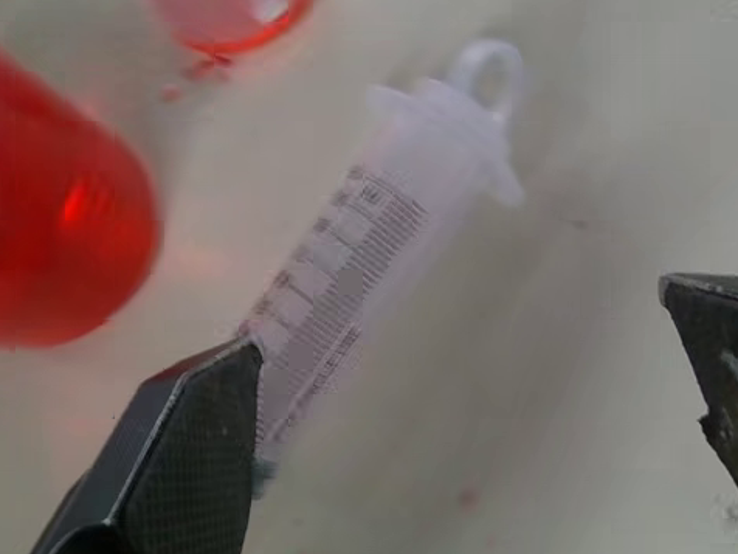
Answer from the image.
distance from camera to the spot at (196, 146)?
19.7 cm
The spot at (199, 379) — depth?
8.0 cm
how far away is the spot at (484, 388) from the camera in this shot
17.0 cm
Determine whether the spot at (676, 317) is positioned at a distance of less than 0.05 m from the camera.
no
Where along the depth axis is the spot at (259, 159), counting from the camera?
19.1 cm
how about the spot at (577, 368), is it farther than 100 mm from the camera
yes
